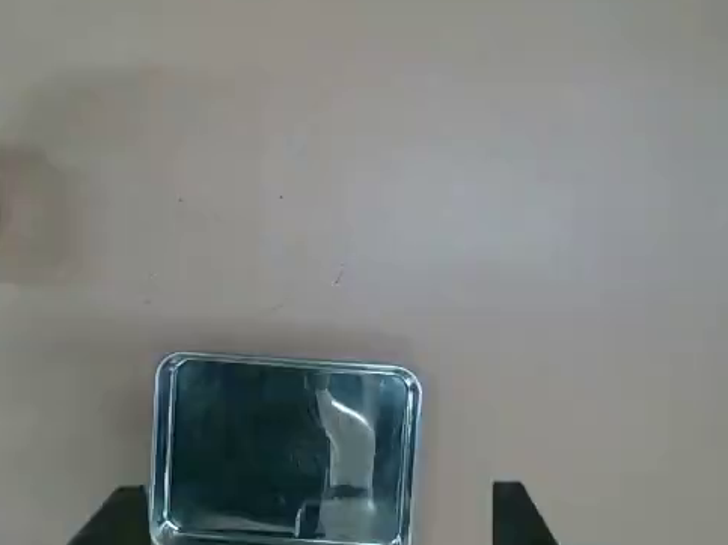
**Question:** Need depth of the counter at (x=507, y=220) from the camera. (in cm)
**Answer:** 58.5

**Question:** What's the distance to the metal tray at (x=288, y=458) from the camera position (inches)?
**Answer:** 22.9

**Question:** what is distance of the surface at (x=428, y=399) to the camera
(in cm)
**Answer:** 58.8

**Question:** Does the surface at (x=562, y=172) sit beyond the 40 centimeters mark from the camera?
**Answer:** yes

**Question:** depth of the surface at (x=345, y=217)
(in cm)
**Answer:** 58.8

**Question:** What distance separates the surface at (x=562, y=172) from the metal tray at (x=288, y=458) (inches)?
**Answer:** 15.6

